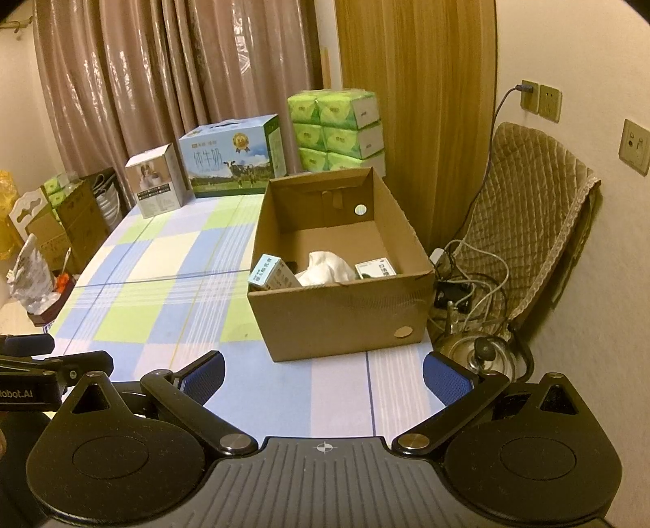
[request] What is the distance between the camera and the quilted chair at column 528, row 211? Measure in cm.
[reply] about 66.1 centimeters
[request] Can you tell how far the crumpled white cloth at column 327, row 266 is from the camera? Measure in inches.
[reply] about 17.3 inches
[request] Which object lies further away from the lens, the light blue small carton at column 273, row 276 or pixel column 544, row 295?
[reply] pixel column 544, row 295
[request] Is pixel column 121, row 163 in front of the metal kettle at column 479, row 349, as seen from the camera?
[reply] nope
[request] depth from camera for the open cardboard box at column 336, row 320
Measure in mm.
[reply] about 366 millimeters
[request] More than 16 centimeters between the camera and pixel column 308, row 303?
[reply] yep
